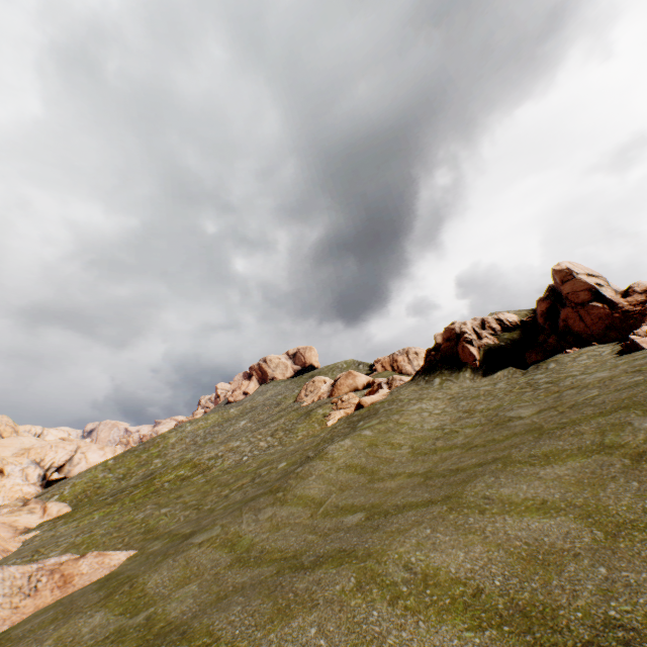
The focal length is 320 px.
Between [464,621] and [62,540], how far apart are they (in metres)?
32.4

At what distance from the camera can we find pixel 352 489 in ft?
44.0

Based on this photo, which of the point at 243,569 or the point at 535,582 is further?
the point at 243,569

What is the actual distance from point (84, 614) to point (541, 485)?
13.1m

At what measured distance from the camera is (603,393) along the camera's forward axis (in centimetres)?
1336

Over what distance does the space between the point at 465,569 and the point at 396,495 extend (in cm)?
571

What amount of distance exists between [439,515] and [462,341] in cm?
2777

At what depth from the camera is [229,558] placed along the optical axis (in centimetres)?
1035

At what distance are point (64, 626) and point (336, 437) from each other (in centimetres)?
1995

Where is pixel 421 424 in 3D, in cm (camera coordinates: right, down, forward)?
(622, 641, 2062)

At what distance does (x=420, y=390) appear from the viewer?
3050cm

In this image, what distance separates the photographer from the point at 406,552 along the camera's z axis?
631 cm

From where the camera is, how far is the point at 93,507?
4191cm

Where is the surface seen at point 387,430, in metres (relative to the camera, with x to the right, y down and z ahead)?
(4.08, 6.78, 20.58)

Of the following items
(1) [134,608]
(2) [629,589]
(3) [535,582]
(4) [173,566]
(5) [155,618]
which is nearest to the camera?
(2) [629,589]

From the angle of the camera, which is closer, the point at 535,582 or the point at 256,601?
the point at 535,582

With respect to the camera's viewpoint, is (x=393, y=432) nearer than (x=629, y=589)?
No

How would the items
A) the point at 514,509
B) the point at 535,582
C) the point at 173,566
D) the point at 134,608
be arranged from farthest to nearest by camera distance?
the point at 173,566
the point at 134,608
the point at 514,509
the point at 535,582

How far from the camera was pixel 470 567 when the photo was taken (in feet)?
18.1

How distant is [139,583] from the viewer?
400 inches

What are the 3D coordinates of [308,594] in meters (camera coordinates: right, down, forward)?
(-0.27, 4.92, 5.87)

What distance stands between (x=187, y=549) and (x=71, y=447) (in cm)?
8413

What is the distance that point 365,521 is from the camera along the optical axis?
31.1 feet
